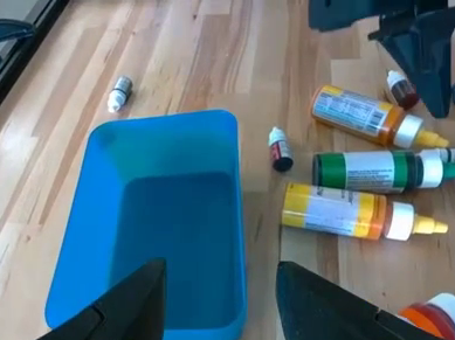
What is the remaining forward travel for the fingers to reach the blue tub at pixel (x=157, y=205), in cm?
23.5 cm.
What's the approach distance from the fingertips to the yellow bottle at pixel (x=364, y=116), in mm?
254 mm.
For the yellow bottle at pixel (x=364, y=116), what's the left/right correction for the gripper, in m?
Right by 0.142 m.
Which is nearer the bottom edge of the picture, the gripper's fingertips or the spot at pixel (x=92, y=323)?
The spot at pixel (x=92, y=323).
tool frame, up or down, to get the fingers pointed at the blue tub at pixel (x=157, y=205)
Down.
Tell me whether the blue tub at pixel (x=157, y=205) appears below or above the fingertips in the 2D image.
Above.
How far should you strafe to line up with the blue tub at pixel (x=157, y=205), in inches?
Left by 1.8 in.
